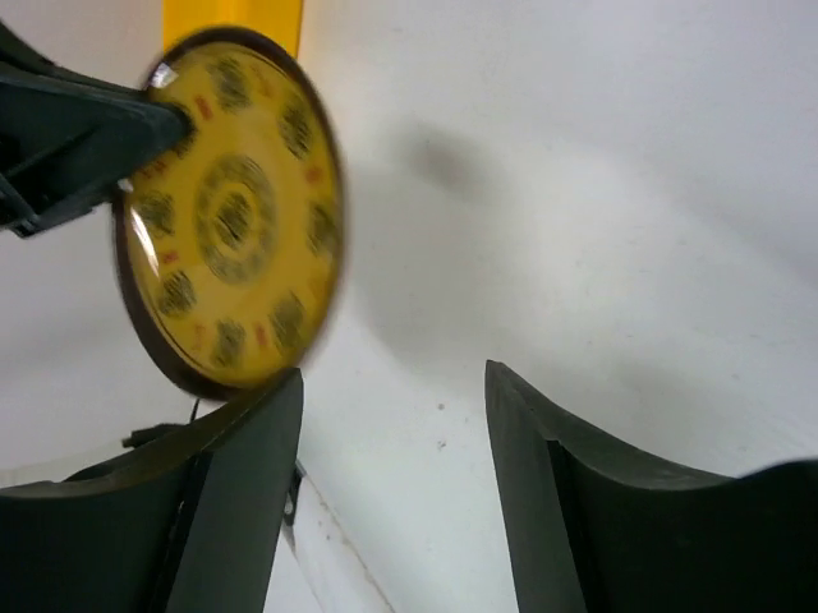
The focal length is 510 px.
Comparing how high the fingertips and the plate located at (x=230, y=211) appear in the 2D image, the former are lower.
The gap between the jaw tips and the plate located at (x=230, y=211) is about 129 mm.
